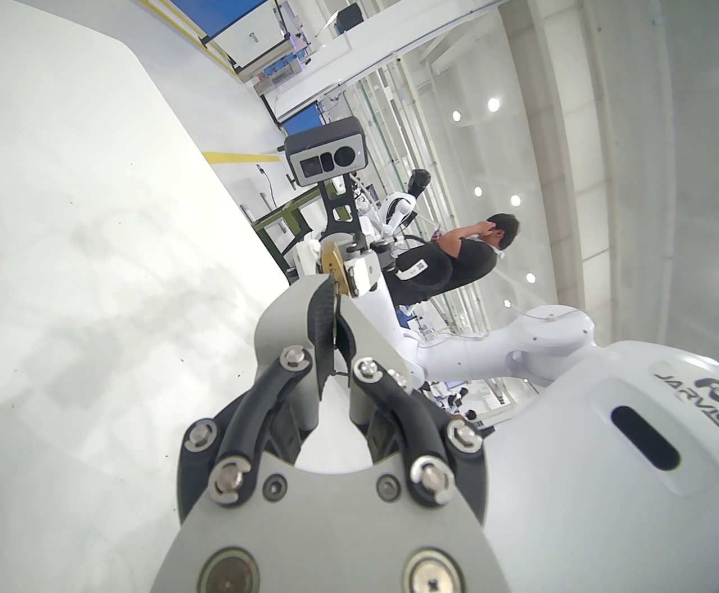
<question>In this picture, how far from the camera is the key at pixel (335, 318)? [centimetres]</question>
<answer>Around 12.0 centimetres.</answer>
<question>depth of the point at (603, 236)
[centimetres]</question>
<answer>The camera is 353.1 centimetres from the point at (603, 236).</answer>
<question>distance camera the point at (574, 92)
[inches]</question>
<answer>I'd say 105.2 inches.</answer>
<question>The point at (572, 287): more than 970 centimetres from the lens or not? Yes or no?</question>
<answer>no</answer>
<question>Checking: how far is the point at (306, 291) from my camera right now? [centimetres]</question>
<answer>I'd estimate 11.4 centimetres.</answer>
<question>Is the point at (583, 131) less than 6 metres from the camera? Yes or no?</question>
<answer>yes</answer>
